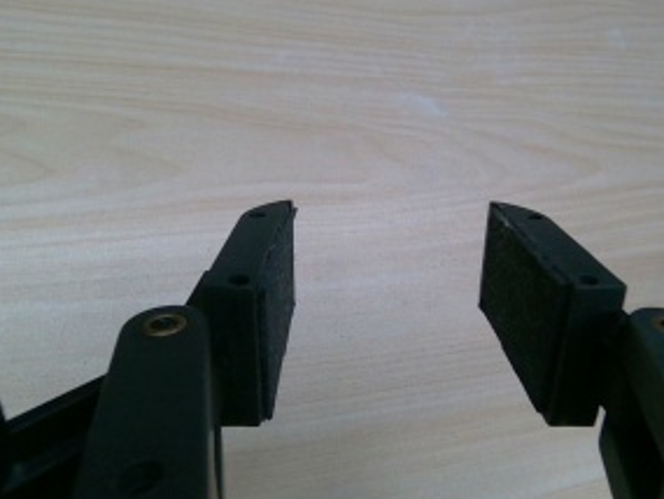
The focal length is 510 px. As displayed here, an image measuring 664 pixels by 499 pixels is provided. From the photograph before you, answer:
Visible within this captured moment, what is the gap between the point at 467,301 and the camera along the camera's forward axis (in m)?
0.186

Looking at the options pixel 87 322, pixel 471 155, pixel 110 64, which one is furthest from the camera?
pixel 471 155

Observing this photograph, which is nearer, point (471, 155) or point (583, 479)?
point (583, 479)

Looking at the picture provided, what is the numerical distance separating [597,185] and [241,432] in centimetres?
19.5

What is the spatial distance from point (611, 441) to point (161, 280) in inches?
5.24

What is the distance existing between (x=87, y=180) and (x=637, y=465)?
0.173 meters

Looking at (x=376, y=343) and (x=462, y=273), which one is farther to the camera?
(x=462, y=273)

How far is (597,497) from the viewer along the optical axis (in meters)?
0.160

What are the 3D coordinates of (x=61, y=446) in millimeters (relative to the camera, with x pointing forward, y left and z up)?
(68, 36, -26)

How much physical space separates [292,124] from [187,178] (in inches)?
1.97

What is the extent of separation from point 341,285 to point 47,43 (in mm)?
148

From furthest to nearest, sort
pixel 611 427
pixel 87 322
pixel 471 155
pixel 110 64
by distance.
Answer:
pixel 471 155 → pixel 110 64 → pixel 87 322 → pixel 611 427

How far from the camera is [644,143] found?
0.857 ft

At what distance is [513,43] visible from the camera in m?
0.277

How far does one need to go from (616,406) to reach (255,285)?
5.8 centimetres

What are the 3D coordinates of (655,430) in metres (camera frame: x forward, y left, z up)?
(0.061, -0.041, -0.023)

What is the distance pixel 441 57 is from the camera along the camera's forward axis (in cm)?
25.4

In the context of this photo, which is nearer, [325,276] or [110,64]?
[325,276]

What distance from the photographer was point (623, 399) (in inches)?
2.86

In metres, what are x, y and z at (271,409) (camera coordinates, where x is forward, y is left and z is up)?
(0.091, 0.011, -0.029)

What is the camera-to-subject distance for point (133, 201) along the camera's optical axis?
0.175 metres

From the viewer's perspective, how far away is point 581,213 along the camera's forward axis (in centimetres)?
22.3

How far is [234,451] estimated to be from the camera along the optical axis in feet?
0.469
